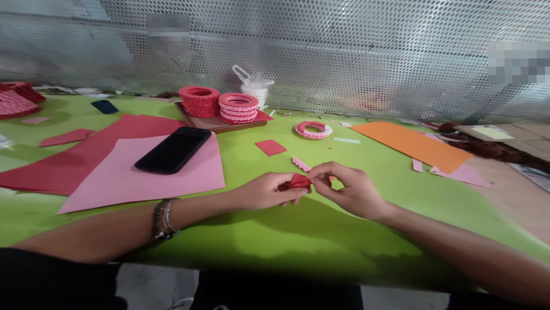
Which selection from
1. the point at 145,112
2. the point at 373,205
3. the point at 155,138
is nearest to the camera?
the point at 373,205

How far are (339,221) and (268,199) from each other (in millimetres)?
115

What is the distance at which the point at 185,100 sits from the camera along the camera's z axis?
427mm

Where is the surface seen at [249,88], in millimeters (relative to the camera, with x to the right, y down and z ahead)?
(-86, -301, 509)

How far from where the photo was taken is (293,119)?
0.561 m

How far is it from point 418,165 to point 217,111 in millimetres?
602

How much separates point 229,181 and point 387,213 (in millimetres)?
240

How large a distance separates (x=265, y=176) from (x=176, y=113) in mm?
452

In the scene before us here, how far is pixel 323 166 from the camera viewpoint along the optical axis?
0.559 feet

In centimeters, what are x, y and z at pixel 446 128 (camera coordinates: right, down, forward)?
(66.9, -13.8, 56.1)

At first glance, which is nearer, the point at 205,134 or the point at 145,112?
the point at 205,134

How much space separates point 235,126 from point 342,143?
1.078 feet

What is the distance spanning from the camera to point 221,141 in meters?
0.388

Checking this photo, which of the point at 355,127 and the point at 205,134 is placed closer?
the point at 205,134

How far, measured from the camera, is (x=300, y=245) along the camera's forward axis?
18.5 cm

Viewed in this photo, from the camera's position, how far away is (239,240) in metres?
0.187

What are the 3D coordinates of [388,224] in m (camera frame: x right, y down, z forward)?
(0.136, 0.109, 0.168)

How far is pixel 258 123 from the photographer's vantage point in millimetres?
484

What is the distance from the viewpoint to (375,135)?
1.616 ft

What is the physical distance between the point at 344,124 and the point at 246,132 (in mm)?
375

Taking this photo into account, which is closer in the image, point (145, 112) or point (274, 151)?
point (274, 151)

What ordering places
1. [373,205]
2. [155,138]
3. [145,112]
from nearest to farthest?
[373,205], [155,138], [145,112]

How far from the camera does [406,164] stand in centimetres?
36.3
